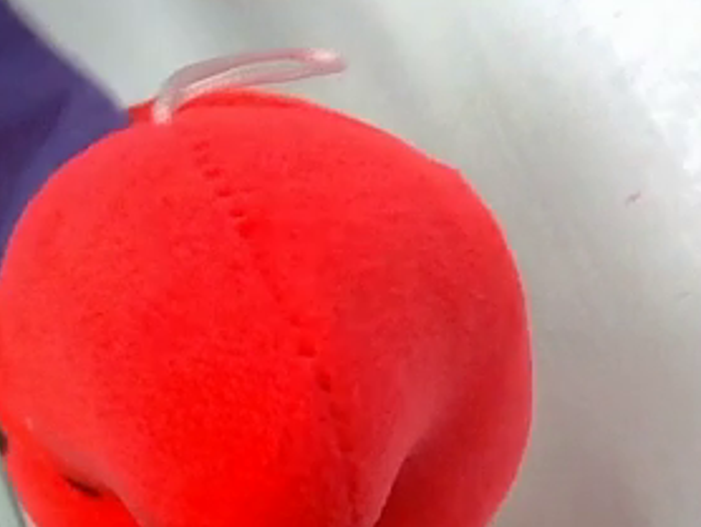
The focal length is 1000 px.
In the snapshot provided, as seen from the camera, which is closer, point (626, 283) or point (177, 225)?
point (177, 225)

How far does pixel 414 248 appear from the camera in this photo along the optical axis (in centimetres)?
12.5

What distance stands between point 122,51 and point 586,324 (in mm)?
225

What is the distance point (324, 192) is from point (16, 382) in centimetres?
4.4

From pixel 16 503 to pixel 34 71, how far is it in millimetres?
326

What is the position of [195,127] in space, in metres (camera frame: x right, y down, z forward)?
(-0.019, -0.016, 0.124)

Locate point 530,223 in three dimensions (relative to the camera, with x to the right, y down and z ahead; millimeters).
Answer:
(60, -13, 339)

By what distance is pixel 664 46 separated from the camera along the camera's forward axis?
329mm

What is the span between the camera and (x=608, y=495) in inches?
12.41

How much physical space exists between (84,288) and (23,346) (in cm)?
1.2

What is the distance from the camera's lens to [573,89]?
1.114 ft

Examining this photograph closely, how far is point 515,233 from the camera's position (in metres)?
0.34

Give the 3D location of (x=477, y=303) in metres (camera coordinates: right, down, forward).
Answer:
(0.016, 0.005, 0.131)

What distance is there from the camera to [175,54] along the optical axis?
1.348ft

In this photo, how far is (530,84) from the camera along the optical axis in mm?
346

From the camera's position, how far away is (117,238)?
0.372 feet

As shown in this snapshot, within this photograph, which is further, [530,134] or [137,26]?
[137,26]

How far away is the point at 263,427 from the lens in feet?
0.34

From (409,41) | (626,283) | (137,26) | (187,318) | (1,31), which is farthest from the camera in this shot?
(137,26)

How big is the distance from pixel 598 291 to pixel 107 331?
24.2 cm

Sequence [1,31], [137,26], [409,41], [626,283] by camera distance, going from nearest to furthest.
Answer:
[1,31]
[626,283]
[409,41]
[137,26]

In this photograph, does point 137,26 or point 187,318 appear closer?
point 187,318

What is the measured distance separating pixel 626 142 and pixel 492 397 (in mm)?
215
